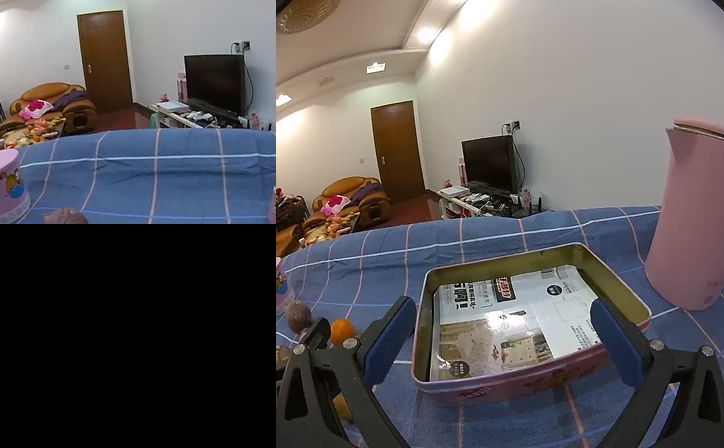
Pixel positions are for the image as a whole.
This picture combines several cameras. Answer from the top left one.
Give the depth of the spot at (179, 83) relative to the camera.
Answer: 2.37 meters
what is distance of the door at (103, 59) to the camera
Answer: 4.24 meters
What distance is the spot at (182, 112) from the camera at?
Answer: 2.03 meters
